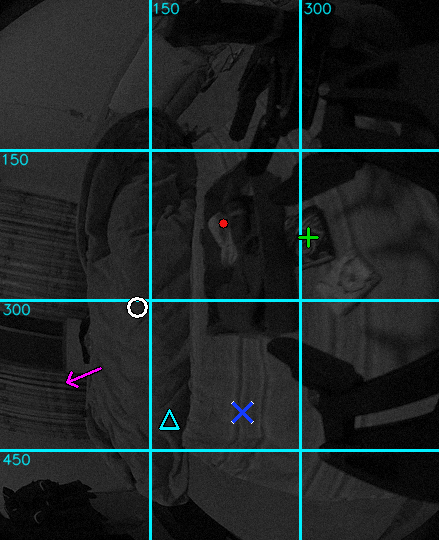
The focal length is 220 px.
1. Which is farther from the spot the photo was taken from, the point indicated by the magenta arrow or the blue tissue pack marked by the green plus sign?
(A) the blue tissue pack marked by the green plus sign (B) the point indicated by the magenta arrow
(B)
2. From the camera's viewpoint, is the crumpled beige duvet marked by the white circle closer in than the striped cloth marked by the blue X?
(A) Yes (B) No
(B)
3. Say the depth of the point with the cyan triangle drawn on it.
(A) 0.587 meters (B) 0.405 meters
(B)
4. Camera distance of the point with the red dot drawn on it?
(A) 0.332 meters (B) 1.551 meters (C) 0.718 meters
(A)
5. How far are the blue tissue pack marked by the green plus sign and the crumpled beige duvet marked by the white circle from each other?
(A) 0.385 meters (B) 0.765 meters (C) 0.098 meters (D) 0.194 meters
(A)
